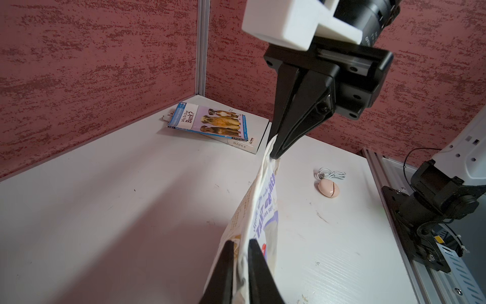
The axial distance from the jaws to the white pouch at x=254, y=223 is 1.0 centimetres.
